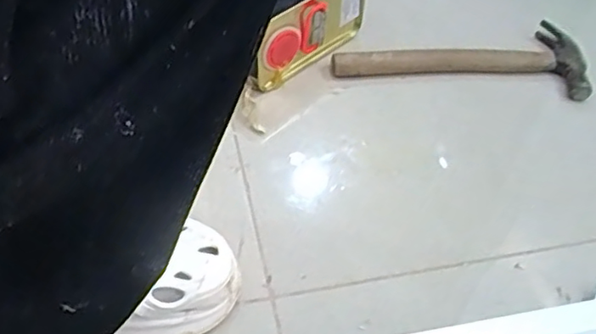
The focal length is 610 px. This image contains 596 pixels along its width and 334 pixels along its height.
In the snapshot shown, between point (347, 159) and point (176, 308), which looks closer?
point (176, 308)

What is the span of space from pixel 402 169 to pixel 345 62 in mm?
157

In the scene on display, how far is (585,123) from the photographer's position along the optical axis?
642 millimetres

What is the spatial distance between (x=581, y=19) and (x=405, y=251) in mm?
815

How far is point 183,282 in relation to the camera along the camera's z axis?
447 millimetres

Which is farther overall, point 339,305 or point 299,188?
point 299,188

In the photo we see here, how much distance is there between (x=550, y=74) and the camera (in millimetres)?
691

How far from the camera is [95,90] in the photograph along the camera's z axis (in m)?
0.221

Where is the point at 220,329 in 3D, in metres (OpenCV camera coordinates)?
(-0.061, 0.129, 0.481)

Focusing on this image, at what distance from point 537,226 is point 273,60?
306 mm

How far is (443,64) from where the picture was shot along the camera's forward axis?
68.1 cm

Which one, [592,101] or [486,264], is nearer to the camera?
[486,264]

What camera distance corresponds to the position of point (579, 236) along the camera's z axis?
0.549 m

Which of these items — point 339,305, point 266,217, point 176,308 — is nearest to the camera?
point 176,308

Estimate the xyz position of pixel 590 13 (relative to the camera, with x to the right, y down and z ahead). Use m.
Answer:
(0.533, -0.281, 1.114)

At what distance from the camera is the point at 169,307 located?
1.448ft

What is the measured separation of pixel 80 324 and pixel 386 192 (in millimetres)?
304

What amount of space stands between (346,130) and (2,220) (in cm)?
38.5

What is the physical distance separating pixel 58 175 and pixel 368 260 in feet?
1.023

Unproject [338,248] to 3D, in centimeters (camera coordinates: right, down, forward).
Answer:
(3.5, 7.1, 52.9)

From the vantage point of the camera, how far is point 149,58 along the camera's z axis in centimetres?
21.8

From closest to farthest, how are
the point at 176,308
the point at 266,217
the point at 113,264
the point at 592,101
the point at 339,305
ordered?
the point at 113,264 → the point at 176,308 → the point at 339,305 → the point at 266,217 → the point at 592,101

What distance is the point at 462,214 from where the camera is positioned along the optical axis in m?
0.549
